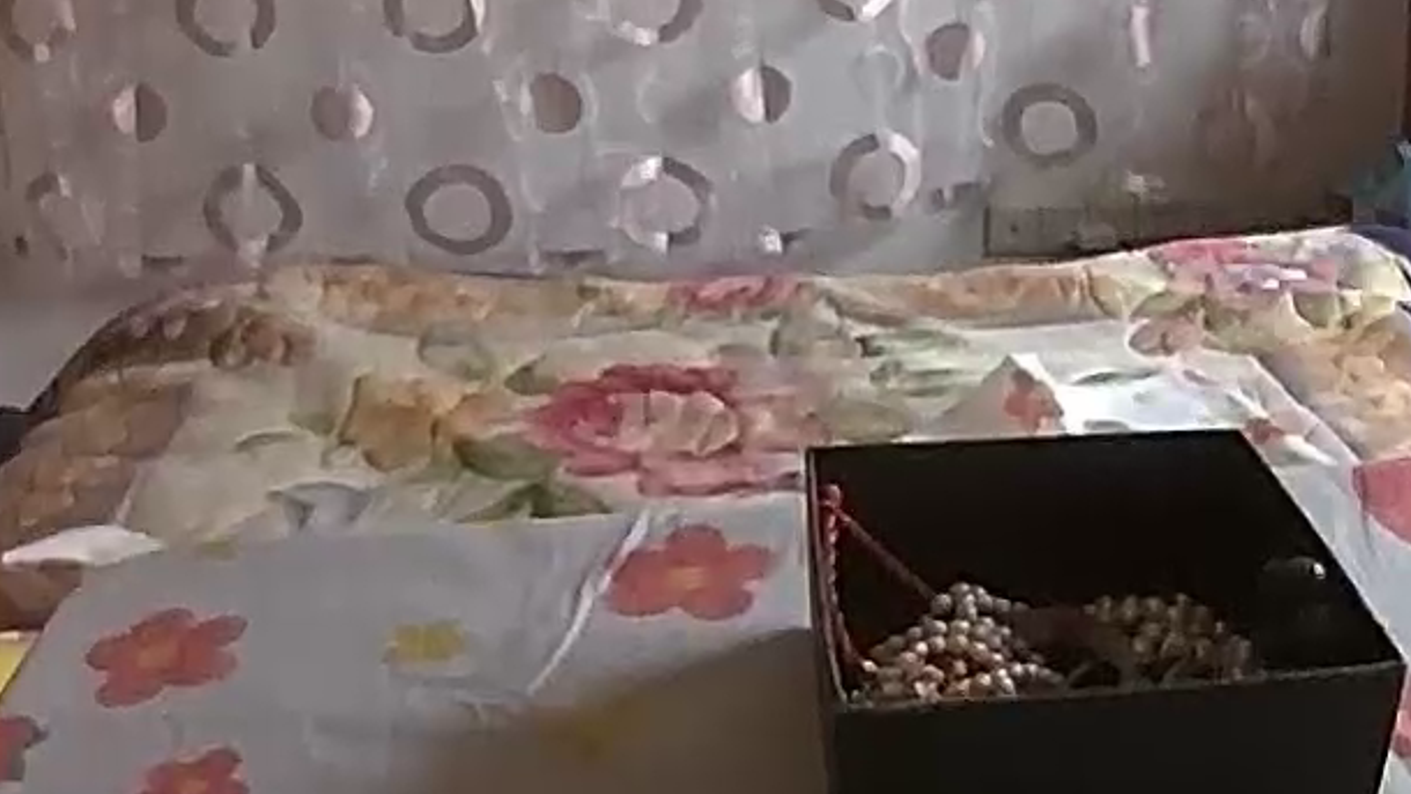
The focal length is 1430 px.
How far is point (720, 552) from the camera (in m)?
0.459
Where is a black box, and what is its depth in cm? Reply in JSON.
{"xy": [1072, 788], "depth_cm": 29.8}
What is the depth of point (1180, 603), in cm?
40.2
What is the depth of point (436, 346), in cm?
132.2
